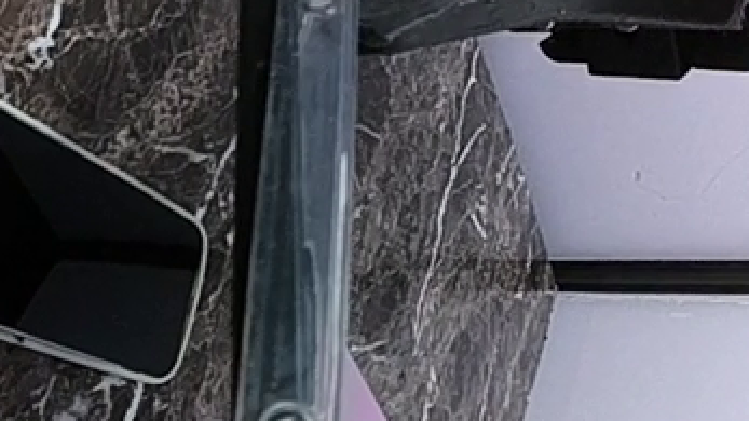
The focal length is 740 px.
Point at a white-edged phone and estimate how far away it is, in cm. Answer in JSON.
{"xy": [3, 229], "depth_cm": 24.3}
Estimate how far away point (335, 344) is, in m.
0.073
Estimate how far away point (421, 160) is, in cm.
53.5
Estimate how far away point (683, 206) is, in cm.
73.5
